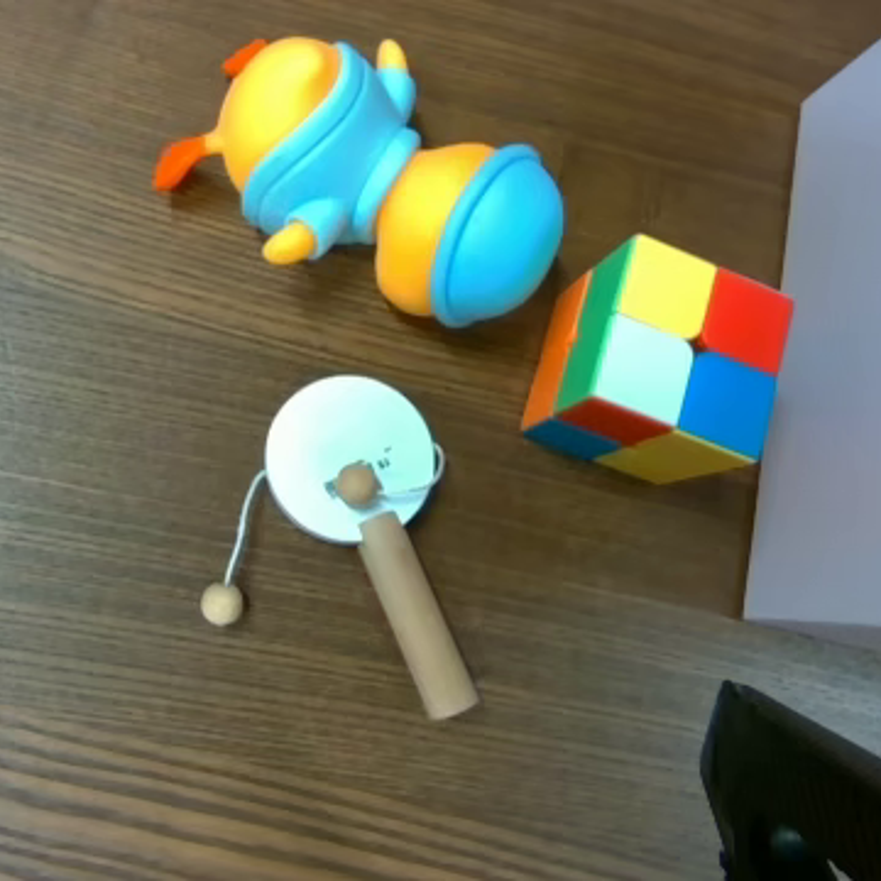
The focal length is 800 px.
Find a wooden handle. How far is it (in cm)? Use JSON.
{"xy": [434, 659], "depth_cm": 22.0}
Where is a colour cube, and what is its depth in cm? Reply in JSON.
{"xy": [652, 395], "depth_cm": 20.8}
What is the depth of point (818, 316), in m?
0.256
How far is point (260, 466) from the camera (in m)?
0.240
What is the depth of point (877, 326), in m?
0.231
